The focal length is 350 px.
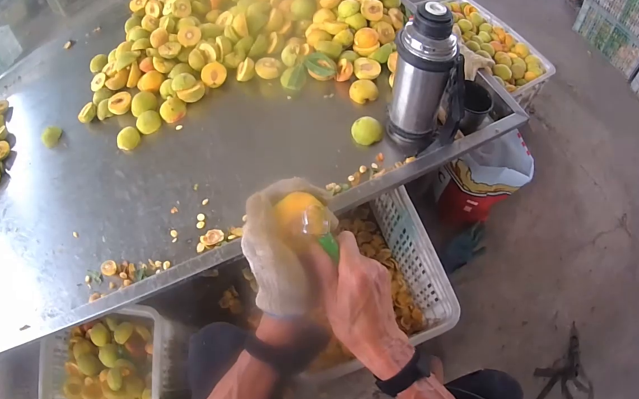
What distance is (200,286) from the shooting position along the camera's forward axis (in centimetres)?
89.9

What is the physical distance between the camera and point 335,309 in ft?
1.13

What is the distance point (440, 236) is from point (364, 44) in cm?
59.5

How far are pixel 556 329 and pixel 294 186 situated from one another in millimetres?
1073

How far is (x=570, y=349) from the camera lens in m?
0.84

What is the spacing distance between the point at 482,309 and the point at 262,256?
0.86 meters

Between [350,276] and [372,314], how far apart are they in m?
0.05

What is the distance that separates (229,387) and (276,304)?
0.403ft

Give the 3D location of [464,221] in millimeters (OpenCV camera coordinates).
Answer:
(462, 69, 1025)

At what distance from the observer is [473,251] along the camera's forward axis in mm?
997

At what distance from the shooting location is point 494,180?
33.82 inches

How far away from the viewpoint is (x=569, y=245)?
1.04 meters

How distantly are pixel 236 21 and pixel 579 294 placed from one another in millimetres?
1399

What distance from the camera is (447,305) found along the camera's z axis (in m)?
0.66

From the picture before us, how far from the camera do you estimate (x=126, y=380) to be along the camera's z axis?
1.985 ft

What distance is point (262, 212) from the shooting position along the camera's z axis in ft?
1.08

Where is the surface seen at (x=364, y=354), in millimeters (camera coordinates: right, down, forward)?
(49, 163, 334)

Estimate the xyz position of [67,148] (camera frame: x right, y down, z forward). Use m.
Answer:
(-0.655, -0.135, 0.713)
